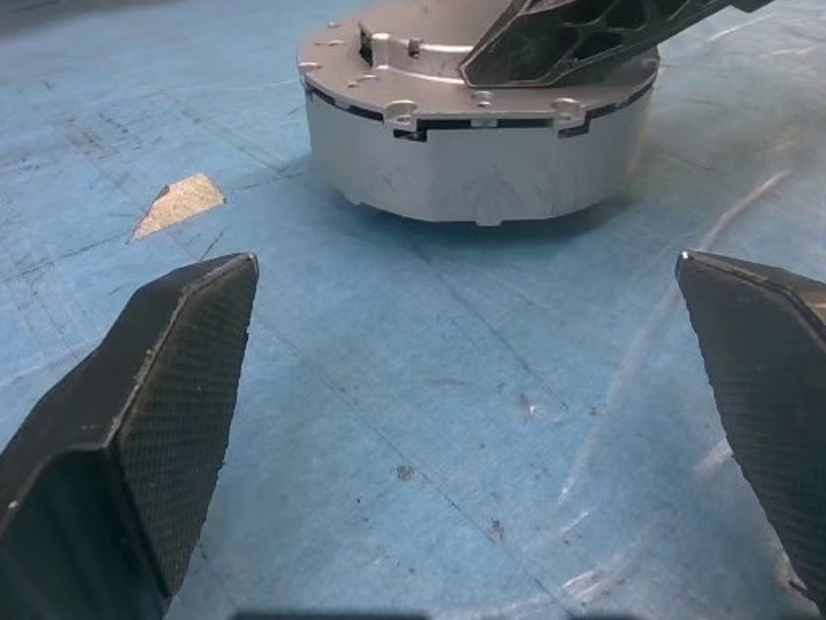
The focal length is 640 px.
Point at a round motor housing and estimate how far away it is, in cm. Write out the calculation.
Location: (421, 146)
Edge pixels: (307, 92), (645, 119)
Apparent span = sqrt((645 - 307)**2 + (119 - 92)**2) = 339 px
Actual span ~ 7.9 cm
Depth = focal length * actual span / apparent span = 640 * 7.9 / 339 = 14.9 cm
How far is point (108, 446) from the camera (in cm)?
5.8
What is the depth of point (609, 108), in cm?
13.4
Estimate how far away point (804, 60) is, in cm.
25.2
